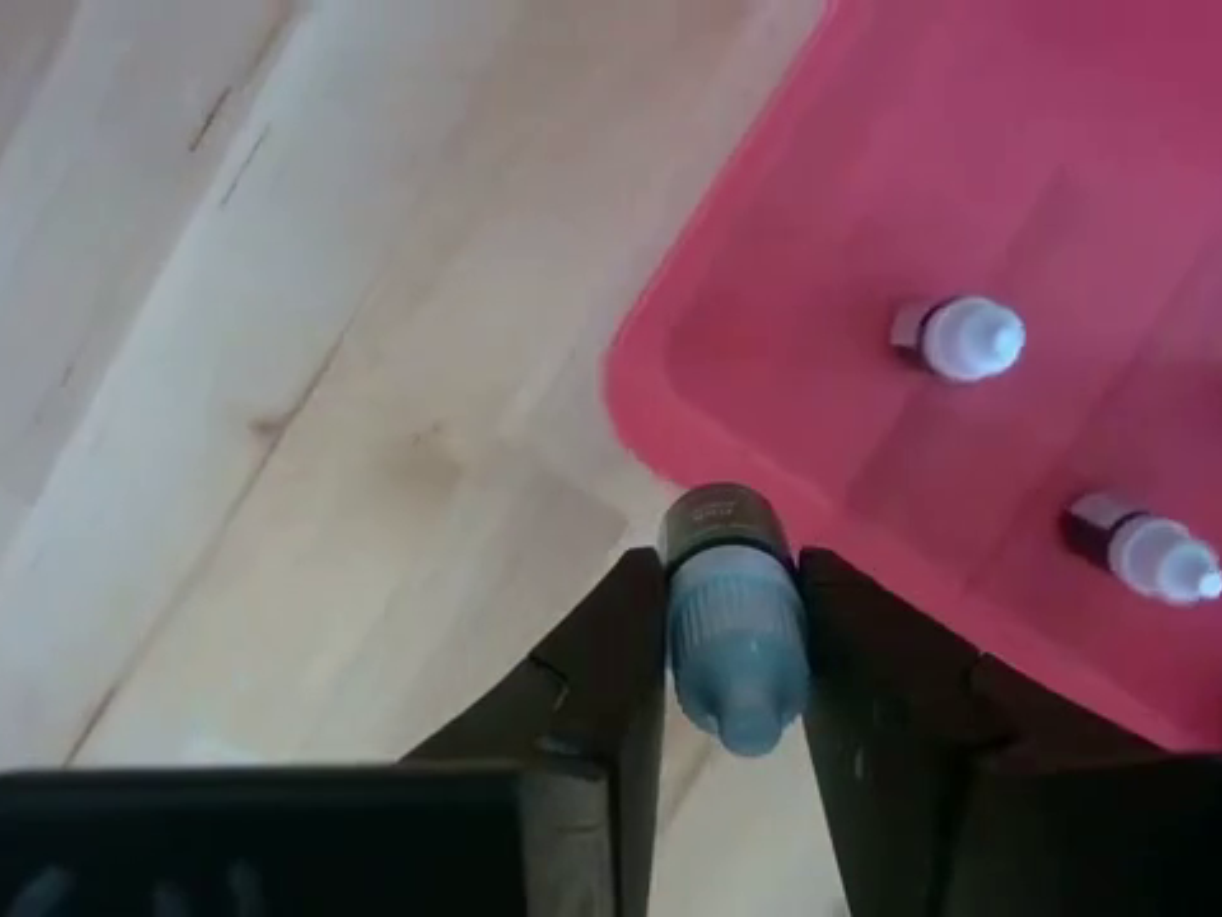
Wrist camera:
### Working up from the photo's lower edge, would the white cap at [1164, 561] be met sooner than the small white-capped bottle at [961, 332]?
yes

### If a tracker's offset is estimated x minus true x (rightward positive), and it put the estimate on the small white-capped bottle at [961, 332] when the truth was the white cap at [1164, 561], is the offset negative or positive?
negative

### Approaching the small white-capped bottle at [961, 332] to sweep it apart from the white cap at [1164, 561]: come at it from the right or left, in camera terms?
right

